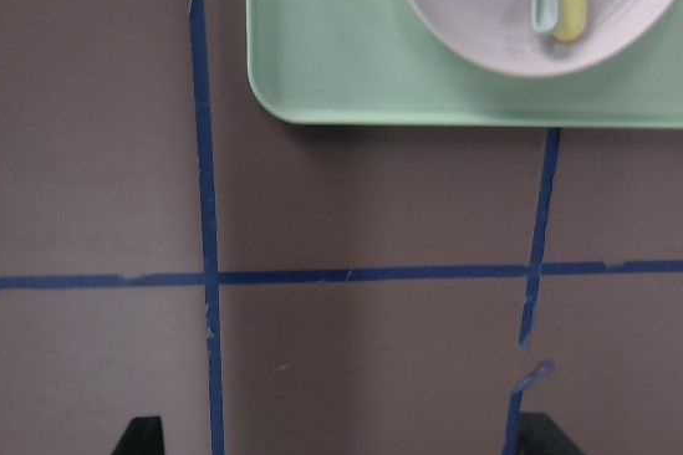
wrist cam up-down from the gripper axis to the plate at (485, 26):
15.9 centimeters up
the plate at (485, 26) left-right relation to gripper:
right
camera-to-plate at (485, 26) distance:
37.4 centimeters
